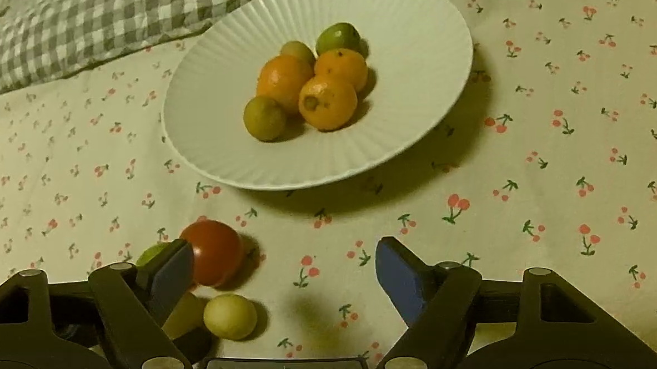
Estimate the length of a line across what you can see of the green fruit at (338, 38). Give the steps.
Physical size: about 3.0 cm
Edges: (317, 39), (360, 38)
Size in pixels = sqrt((360 - 317)^2 + (39 - 38)^2) = 43 px
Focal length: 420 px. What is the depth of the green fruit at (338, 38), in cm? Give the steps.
Distance = focal length * physical size / size in pixels = 420 * 3.0 / 43 = 29.3 cm
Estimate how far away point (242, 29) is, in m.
0.329
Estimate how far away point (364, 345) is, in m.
0.175
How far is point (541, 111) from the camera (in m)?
0.224
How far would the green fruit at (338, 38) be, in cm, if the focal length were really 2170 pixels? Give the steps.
Distance = focal length * physical size / size in pixels = 2170 * 3.0 / 43 = 151.4 cm
